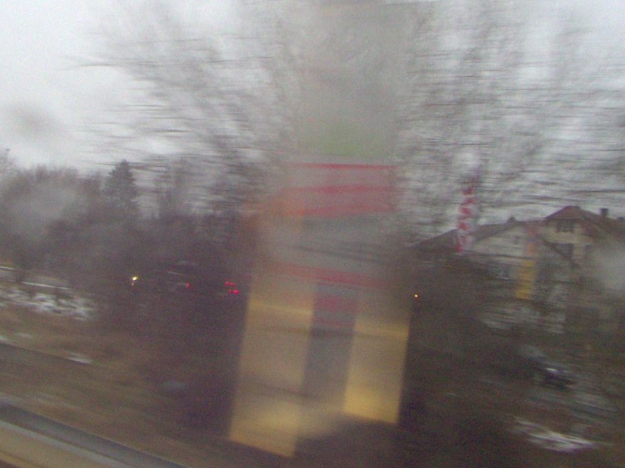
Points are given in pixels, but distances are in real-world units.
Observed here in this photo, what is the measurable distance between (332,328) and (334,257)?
38 cm

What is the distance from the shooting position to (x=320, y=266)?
3.16 meters

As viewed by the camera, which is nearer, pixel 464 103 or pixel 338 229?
pixel 338 229

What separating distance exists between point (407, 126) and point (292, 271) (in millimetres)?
1332

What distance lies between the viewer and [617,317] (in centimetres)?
416

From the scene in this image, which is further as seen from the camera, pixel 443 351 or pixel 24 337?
pixel 24 337

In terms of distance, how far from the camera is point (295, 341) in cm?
294

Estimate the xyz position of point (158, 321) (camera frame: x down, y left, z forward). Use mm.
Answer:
(851, 1568, 6837)

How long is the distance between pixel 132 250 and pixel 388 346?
369 cm

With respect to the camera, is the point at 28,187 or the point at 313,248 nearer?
the point at 313,248

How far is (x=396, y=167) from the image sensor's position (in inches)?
150

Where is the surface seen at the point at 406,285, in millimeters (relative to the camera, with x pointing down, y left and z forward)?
(262, -474, 3723)

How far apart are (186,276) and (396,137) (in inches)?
109

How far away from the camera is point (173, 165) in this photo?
6.99m

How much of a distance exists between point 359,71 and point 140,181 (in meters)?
3.76

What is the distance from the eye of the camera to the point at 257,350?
6997 millimetres

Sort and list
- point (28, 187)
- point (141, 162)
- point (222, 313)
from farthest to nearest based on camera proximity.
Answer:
point (28, 187) → point (141, 162) → point (222, 313)

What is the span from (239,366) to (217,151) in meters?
2.17

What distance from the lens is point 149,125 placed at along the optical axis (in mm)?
7227

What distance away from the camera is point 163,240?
264 inches

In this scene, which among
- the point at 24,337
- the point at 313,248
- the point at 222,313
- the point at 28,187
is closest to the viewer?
the point at 313,248

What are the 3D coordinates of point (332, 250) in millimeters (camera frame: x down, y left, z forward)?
(68, -73, 2950)

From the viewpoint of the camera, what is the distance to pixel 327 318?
3276mm
